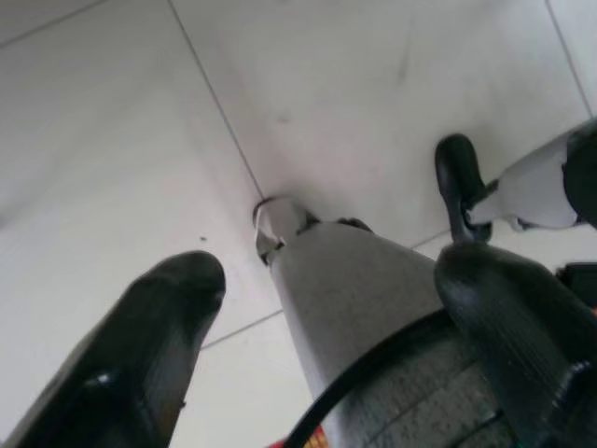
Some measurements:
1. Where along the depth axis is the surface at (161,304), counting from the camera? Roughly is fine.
0.07 m
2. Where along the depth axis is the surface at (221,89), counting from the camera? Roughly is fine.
0.58 m
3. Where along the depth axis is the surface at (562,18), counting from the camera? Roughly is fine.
0.62 m
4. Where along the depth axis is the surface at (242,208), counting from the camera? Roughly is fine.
0.60 m
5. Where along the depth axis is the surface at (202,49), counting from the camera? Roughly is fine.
0.58 m
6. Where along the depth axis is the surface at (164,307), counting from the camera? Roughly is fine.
0.07 m
